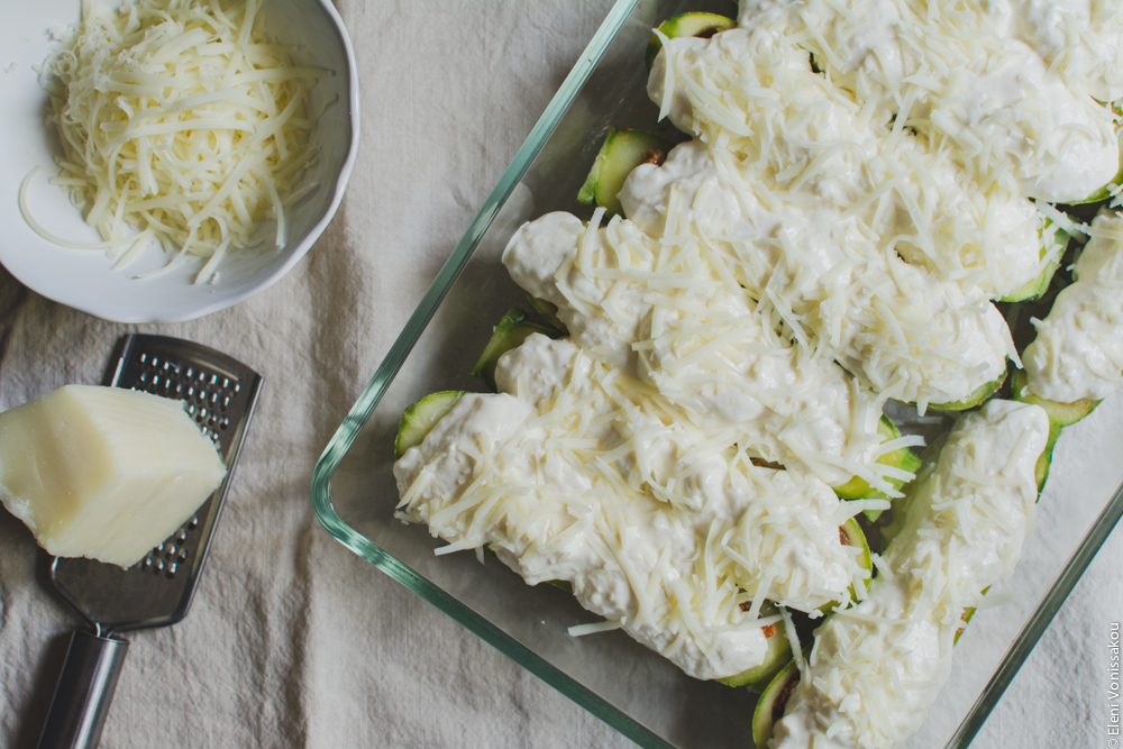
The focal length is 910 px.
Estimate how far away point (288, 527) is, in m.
0.34
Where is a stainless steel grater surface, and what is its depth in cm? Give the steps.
Position in the image: (190, 542)
Edge pixels: (122, 630), (206, 347)
Span in pixels = sqrt((206 - 122)^2 + (630 - 347)^2) = 295 px
Actual span ≈ 10.8 cm
Depth = focal length * actual span / span in pixels = 910 * 10.8 / 295 = 33.3 cm
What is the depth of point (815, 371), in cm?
27.6
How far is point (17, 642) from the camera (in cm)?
34.1
